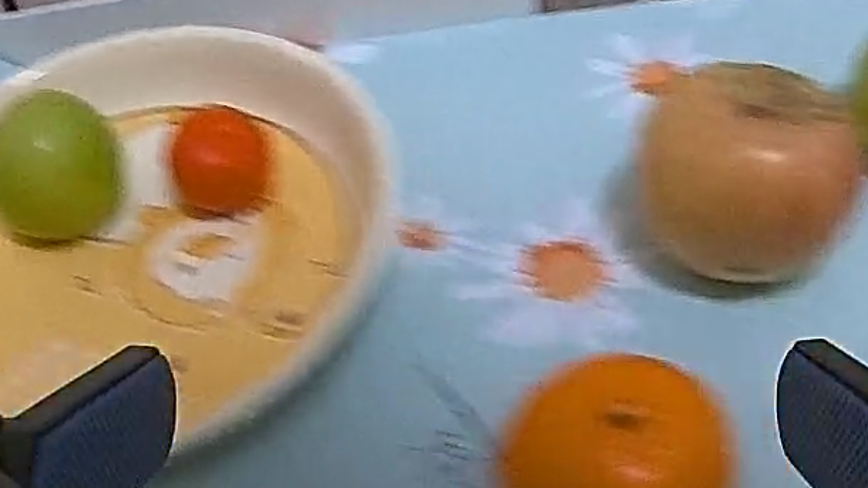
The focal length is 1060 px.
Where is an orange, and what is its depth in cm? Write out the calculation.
Position in the image: (612, 470)
Edge pixels: (496, 478), (735, 461)
Size in the image = sqrt((735 - 496)^2 + (478 - 461)^2) = 240 px
Actual size ≈ 6.0 cm
Depth = focal length * actual size / size in the image = 1060 * 6.0 / 240 = 26.5 cm
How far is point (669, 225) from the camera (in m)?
0.320
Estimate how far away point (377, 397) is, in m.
0.319
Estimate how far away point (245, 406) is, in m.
0.279
